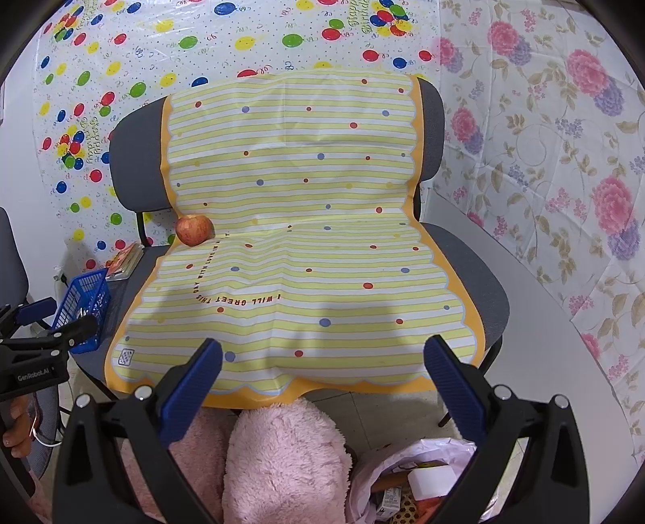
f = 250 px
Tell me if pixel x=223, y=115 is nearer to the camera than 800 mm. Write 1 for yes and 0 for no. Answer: 1
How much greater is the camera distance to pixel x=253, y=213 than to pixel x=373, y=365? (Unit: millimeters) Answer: The extra depth of pixel x=253, y=213 over pixel x=373, y=365 is 260 mm.
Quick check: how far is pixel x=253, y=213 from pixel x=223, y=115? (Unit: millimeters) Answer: As the crow flies, pixel x=253, y=213 to pixel x=223, y=115 is 232 mm.
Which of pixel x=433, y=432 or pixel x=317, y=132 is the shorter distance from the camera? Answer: In the depth comparison of pixel x=433, y=432 and pixel x=317, y=132, the closer one is pixel x=317, y=132.
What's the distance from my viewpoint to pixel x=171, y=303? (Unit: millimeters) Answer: Pixel x=171, y=303 sits 355 mm from the camera.
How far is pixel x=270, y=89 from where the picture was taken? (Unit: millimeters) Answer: The range from the camera to pixel x=270, y=89 is 399 mm.
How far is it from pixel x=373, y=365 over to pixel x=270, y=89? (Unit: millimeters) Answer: Pixel x=373, y=365 and pixel x=270, y=89 sit about 526 mm from each other.
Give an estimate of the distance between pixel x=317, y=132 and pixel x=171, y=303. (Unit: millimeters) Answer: The straight-line distance between pixel x=317, y=132 and pixel x=171, y=303 is 424 mm.
